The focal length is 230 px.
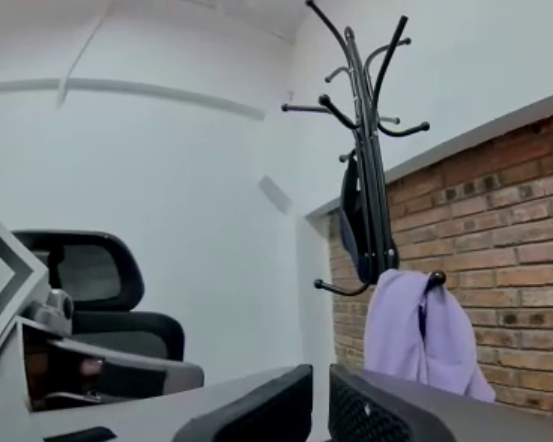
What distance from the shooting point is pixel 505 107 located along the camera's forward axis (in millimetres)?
365

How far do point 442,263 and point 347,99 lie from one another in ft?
2.686

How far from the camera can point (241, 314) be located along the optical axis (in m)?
1.111

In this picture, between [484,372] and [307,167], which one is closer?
[484,372]

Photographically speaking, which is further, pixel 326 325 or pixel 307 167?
pixel 307 167

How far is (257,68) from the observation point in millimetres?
1529

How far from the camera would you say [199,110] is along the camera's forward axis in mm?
1339

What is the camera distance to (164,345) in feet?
1.348

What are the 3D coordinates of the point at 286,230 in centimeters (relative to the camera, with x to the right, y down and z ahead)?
(5.5, 5.5, 129.8)

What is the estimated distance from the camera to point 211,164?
4.204ft

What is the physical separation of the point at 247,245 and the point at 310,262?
1.162ft

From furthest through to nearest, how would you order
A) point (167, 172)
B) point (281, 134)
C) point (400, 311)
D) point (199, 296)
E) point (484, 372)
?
point (281, 134)
point (167, 172)
point (199, 296)
point (484, 372)
point (400, 311)

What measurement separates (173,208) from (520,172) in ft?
4.571

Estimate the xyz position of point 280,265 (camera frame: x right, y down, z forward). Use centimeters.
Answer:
(1.8, 24.9, 126.5)

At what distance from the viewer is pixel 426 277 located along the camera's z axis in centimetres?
25.8

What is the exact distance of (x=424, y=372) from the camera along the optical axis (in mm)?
215

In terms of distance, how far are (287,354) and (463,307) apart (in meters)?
0.933

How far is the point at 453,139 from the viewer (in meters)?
0.509

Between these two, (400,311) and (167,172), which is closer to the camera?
(400,311)

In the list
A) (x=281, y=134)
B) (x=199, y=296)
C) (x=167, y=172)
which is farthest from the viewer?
(x=281, y=134)

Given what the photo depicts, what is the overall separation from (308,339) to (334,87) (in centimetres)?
131.2

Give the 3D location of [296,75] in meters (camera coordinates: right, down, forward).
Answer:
(0.116, -1.060, 1.548)

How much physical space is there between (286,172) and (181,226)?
63.4 cm
